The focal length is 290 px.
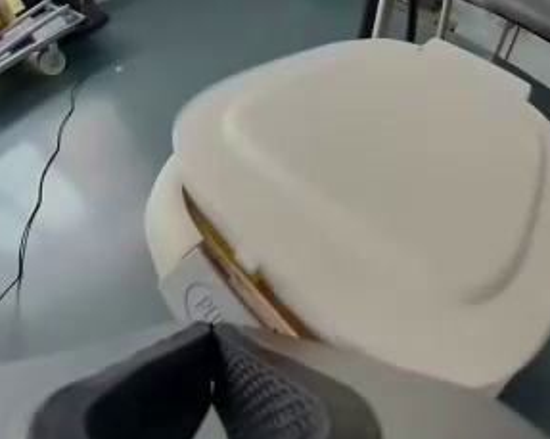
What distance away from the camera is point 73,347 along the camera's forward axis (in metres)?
0.464

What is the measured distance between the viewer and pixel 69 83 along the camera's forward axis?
0.940 meters

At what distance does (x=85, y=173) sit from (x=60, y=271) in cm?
29.4

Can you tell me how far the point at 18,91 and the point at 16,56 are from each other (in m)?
0.244

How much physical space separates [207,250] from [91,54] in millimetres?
1483

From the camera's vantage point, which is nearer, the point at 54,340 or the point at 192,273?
the point at 192,273

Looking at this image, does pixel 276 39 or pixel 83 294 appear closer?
pixel 83 294

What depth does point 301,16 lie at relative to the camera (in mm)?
1135

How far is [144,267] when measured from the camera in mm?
558

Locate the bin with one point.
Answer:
[386, 200]

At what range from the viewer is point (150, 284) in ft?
1.775

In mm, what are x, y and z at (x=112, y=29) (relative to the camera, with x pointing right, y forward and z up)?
(-857, 1205, 1032)

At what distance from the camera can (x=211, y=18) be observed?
3.830 ft

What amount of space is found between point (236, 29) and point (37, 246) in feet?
3.694

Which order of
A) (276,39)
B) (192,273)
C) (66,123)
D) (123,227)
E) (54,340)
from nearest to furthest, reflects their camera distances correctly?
(192,273)
(54,340)
(123,227)
(66,123)
(276,39)

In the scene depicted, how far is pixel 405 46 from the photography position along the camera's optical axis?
218 millimetres

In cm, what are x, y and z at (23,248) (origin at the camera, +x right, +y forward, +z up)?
(-62.1, 56.4, -9.3)

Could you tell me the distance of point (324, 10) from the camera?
1161mm
